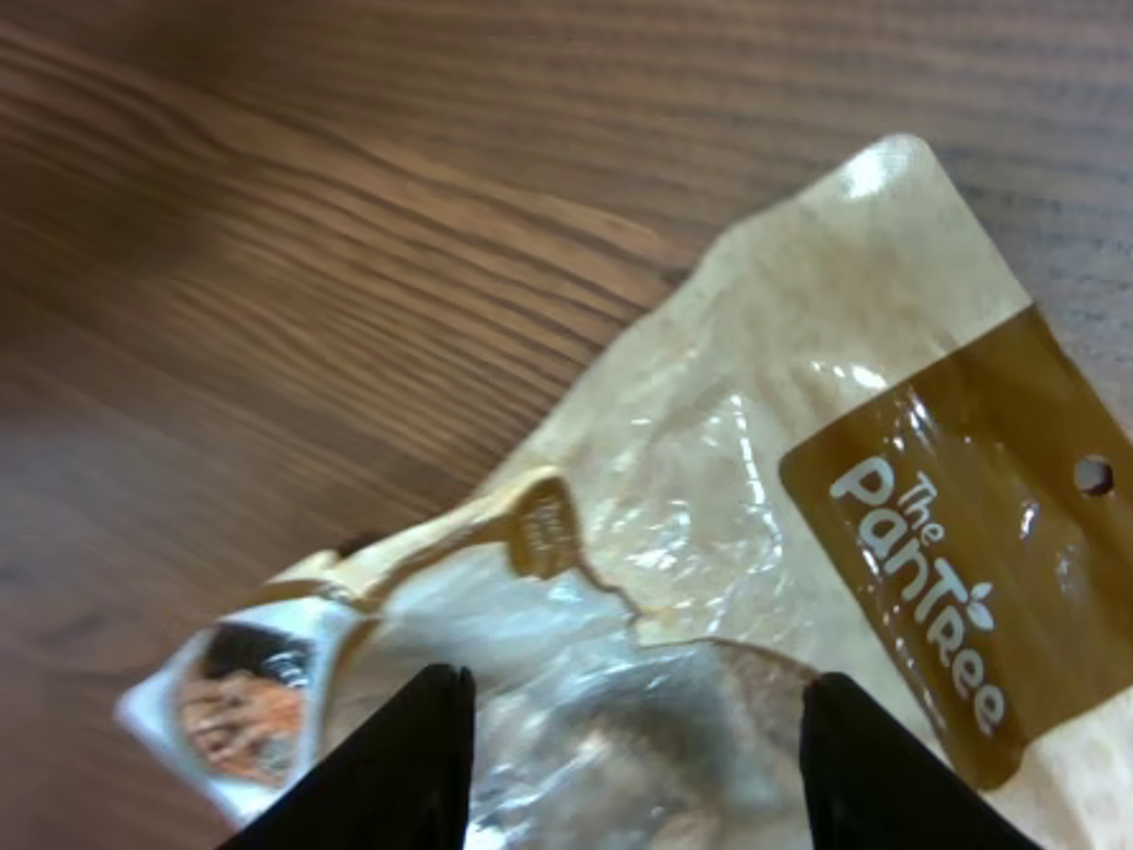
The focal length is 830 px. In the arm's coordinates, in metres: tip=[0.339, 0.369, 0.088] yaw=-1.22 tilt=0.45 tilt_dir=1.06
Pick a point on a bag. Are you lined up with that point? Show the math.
Bag: at (1022, 604)
Where the gripper would land: (763, 542)
Gap right in the picture ≈ 0.051 m
Gap up in the picture ≈ -0.010 m
Picture right, in the arm's axes = (cos(yaw), sin(yaw)) = (cos(-1.22), sin(-1.22)) = (0.344, -0.939)
Picture up, in the arm's axes = (-sin(yaw), cos(yaw)) = (0.939, 0.344)
Move = gap right · picture right + gap up · picture up = 0.051 · (0.344, -0.939) + (-0.010) · (0.939, 0.344) = (0.008, -0.051) m
Target = tip + move = (0.339, 0.369) + (0.008, -0.051) = (0.347, 0.318) m
Distance to move = √(0.008² + (-0.051)²) = 0.052 m
Lined up (within 0.02 m)? 0.052 ≥ 0.02, so no
